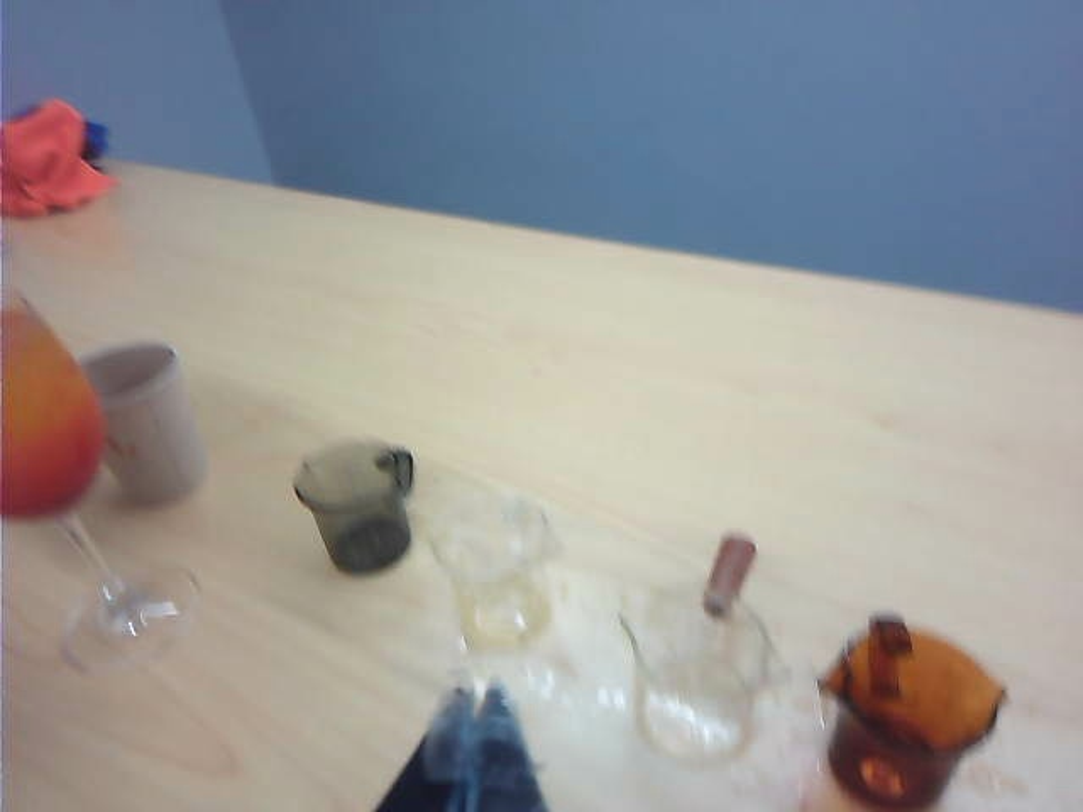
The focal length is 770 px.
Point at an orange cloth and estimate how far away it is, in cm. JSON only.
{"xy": [46, 158], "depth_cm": 98.6}
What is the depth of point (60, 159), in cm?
99.8
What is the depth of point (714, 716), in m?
0.372
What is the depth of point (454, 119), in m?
2.062
